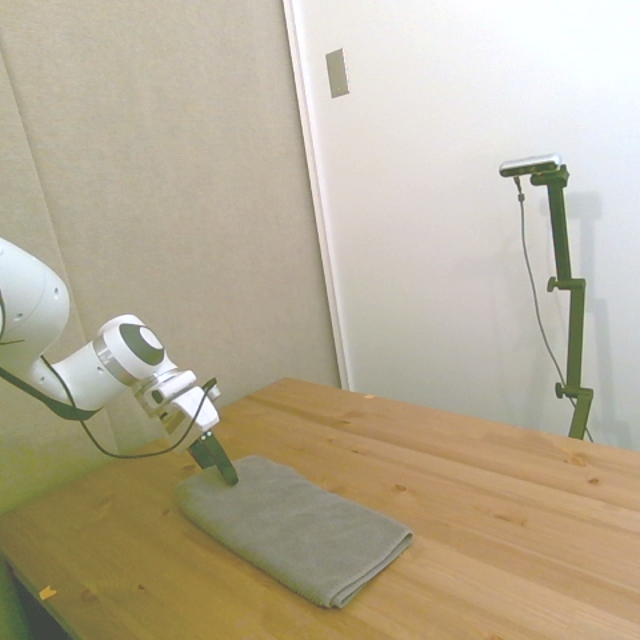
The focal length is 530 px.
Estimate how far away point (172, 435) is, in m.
0.956
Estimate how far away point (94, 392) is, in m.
0.809
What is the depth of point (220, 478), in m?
0.949
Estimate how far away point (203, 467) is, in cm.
94.5
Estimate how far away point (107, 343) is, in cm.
81.2
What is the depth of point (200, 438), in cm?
88.8
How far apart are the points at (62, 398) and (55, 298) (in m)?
0.228
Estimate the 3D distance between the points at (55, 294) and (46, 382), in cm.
18.5
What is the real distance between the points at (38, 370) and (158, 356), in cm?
17.2
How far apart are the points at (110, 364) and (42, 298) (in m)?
0.220
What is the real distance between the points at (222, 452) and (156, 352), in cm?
20.3
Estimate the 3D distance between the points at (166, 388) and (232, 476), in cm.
18.9
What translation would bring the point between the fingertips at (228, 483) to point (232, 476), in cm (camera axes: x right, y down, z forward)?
1.3, -1.9, -2.6
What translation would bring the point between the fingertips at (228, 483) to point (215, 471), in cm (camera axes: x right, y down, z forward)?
-3.0, -1.5, 2.2
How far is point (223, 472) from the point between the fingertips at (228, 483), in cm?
4.4
